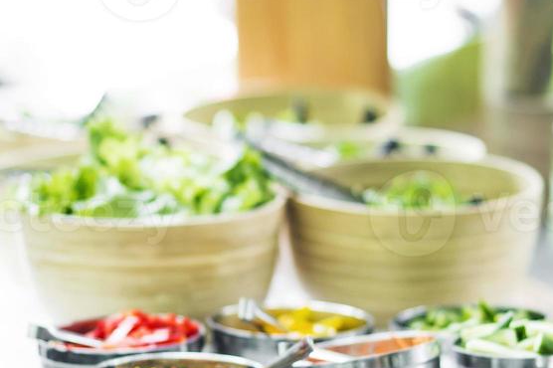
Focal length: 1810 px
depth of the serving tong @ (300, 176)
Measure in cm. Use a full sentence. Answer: The serving tong @ (300, 176) has a depth from the camera of 204.6 cm.
